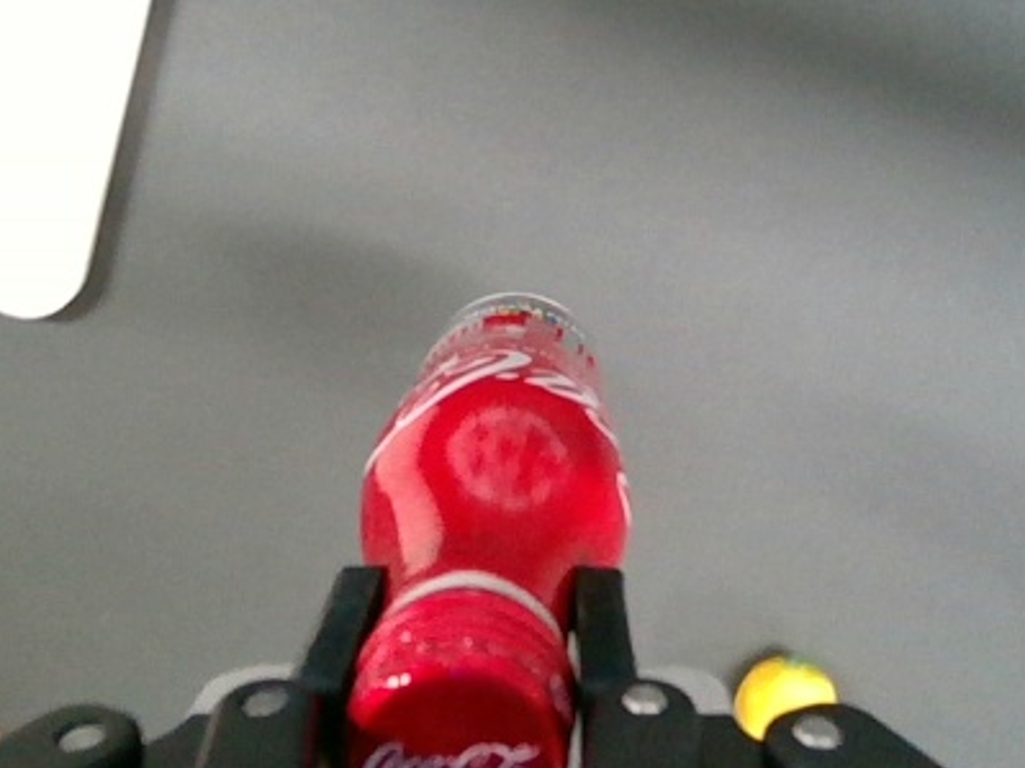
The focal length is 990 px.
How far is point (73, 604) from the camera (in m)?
0.57
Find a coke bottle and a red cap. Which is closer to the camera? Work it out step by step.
Coke bottle: pixel (497, 481), depth ≈ 14.8 cm
Red cap: pixel (461, 699), depth ≈ 10.5 cm
Compare the depths: 10.5 < 14.8
Closer to the camera: red cap
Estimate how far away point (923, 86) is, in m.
0.48
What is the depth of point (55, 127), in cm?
51.5
